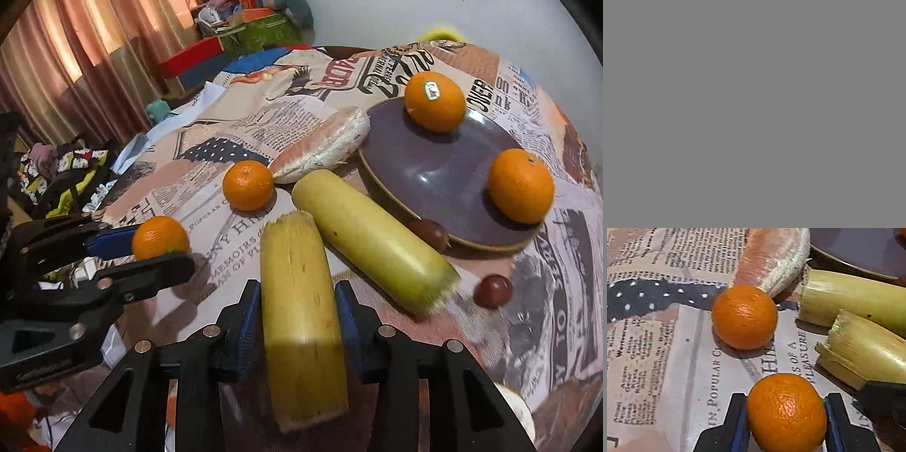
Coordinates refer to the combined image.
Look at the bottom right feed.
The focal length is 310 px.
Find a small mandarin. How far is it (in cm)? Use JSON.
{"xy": [787, 424], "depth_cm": 9.7}
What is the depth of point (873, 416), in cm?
15.7
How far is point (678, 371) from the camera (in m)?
0.155
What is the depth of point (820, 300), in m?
0.185
